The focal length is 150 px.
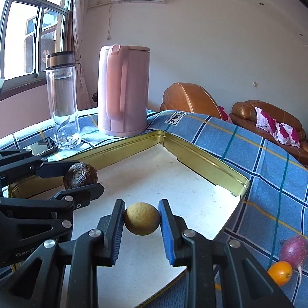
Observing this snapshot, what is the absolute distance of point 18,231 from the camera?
0.06 meters

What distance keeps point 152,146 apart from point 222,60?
98.72 inches

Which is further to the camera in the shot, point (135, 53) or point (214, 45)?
point (214, 45)

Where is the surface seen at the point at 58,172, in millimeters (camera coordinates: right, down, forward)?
(-106, 20, 146)

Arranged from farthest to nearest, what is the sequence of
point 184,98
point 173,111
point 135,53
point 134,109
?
point 184,98 → point 173,111 → point 134,109 → point 135,53

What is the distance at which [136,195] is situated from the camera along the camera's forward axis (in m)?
0.21

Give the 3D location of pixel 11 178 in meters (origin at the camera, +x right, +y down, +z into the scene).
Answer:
(-0.137, 0.021, 0.097)

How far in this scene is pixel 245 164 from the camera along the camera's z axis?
0.939ft

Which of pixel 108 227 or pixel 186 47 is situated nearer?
pixel 108 227

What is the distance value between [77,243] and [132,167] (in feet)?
0.66

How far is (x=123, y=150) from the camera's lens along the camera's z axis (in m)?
0.26

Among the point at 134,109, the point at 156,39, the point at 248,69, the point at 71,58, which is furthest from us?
the point at 248,69

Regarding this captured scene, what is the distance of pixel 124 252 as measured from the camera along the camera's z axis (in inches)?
5.32

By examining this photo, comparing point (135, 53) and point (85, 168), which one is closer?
point (85, 168)

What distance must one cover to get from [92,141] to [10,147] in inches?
8.97

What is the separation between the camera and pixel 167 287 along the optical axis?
0.08 m

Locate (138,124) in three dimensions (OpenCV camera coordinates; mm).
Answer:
(-39, -75, 388)

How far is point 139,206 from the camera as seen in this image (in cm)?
10.4

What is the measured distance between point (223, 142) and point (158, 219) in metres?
0.28

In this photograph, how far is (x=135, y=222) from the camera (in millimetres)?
96

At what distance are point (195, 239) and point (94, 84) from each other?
8.531ft

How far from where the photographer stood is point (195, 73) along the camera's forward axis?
2.11 metres

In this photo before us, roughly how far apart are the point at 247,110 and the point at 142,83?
2344mm
